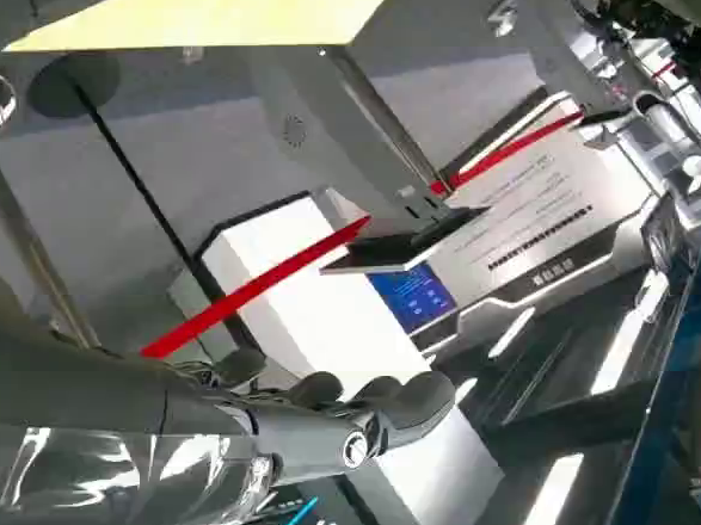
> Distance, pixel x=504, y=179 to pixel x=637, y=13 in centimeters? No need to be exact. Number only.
407
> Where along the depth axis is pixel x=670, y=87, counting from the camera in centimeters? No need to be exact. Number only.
209
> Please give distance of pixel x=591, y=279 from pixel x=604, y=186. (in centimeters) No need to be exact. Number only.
106
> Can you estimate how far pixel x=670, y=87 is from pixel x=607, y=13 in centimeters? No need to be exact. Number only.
39
